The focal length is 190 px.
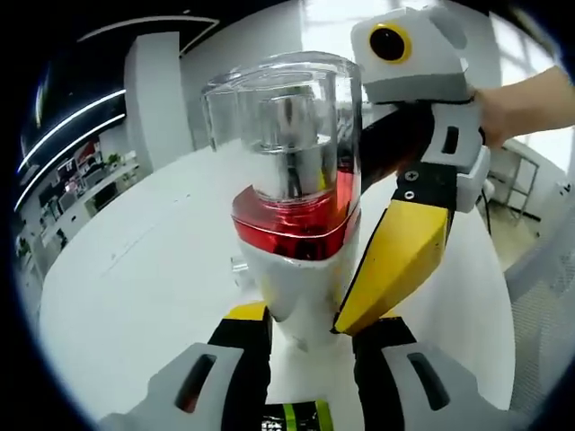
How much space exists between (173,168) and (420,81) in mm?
873

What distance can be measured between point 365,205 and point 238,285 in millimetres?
216

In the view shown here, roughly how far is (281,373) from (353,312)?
0.339ft

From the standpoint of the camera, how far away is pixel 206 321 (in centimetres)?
14.7

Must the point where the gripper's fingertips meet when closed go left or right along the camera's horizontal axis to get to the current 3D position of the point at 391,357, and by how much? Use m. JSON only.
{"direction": "right", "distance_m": 0.035}

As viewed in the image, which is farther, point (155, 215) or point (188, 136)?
point (188, 136)

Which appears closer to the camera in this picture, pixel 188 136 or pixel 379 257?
pixel 379 257

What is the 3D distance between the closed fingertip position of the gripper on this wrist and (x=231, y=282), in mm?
101

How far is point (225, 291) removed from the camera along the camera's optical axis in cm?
17.7

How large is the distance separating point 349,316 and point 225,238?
0.739ft

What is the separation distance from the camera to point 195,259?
215 millimetres

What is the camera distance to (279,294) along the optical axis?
0.071 m

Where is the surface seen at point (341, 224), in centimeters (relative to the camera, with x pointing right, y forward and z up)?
(1.2, 6.1, -0.1)

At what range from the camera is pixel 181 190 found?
0.415 m

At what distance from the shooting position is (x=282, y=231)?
5.7 centimetres

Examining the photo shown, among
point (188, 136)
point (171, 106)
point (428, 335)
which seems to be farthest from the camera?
point (188, 136)

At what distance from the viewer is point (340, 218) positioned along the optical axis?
61 millimetres

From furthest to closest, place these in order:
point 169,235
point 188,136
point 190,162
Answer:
1. point 188,136
2. point 190,162
3. point 169,235

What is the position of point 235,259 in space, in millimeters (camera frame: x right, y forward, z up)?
(-70, 179, -39)

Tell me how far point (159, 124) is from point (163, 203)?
2.278 m

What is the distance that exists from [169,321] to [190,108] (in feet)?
11.141

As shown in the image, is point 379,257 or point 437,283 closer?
point 379,257

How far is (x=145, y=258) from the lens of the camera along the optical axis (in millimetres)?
218

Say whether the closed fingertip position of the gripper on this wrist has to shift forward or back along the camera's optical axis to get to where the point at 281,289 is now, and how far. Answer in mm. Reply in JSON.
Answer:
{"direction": "back", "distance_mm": 56}

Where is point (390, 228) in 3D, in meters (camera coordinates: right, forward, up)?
(0.030, 0.063, -0.003)

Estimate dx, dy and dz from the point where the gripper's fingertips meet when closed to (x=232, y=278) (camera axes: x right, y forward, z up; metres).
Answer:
(-0.078, 0.066, -0.013)

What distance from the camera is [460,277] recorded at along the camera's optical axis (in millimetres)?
155
